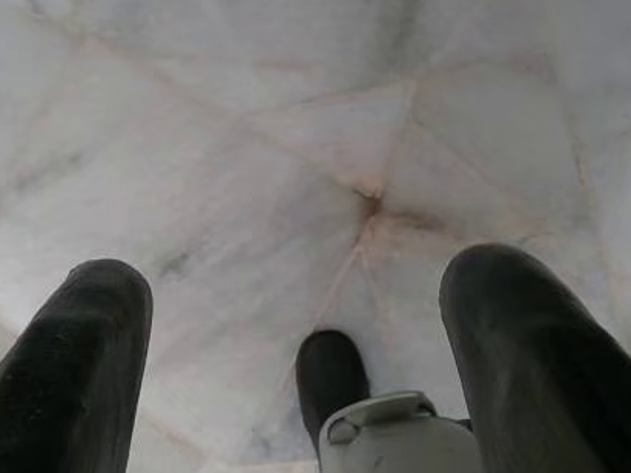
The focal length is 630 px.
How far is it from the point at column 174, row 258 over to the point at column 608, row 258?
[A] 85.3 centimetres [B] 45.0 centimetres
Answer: [B]
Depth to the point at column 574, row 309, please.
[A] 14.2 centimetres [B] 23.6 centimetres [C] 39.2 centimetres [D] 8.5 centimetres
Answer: [D]
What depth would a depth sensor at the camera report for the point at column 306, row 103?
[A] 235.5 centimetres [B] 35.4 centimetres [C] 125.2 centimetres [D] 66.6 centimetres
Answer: [D]
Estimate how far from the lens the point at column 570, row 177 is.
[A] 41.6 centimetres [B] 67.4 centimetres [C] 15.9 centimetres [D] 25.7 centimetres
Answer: [B]
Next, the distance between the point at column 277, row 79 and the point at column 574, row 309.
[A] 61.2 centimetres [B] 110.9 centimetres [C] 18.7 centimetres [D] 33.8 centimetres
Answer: [A]
